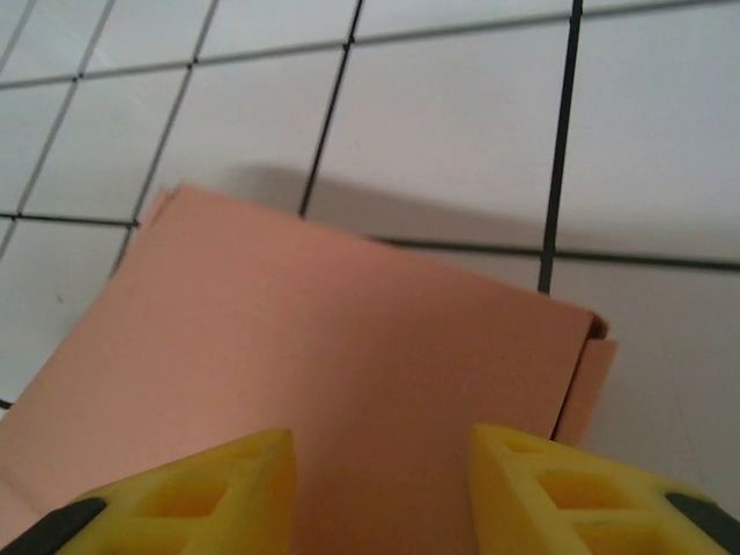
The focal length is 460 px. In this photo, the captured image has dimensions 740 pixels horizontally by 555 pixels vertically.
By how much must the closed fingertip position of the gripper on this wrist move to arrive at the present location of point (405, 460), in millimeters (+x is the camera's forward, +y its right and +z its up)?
(13, 6, -7)

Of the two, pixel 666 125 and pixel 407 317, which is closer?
pixel 407 317

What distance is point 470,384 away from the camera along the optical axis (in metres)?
0.11

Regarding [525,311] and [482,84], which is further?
[482,84]

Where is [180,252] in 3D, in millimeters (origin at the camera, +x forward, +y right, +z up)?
(150, -62, 10)

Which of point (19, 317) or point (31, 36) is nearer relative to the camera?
point (19, 317)

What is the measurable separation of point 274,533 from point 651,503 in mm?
59

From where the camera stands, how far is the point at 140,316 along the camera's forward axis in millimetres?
145

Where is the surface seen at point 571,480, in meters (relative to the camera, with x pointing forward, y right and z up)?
(0.070, 0.031, -0.031)

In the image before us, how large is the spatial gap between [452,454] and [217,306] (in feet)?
0.26

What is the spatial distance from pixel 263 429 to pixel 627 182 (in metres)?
0.14

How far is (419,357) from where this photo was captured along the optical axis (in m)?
0.11

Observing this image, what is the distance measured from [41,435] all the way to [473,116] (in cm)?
18.5

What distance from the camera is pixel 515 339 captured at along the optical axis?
10.9 cm

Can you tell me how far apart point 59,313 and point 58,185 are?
86 millimetres

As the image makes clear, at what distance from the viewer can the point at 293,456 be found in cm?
9.3

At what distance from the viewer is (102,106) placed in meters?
0.28

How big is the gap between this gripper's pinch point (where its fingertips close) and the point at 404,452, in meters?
0.02

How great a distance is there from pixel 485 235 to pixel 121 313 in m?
0.12

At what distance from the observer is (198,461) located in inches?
2.96

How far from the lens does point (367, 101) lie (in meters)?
0.20

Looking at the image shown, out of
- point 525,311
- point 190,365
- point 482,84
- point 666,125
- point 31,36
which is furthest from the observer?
point 31,36

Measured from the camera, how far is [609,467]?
70 mm

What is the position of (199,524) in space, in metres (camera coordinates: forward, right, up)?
(0.059, -0.022, -0.031)

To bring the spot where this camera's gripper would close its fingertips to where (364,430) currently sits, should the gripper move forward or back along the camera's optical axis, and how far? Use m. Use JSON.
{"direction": "forward", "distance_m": 0.018}

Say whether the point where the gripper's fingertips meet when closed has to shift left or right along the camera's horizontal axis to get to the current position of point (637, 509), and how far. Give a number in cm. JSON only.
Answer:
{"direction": "right", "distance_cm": 3.3}

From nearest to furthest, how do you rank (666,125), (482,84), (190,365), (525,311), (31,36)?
(525,311), (190,365), (666,125), (482,84), (31,36)
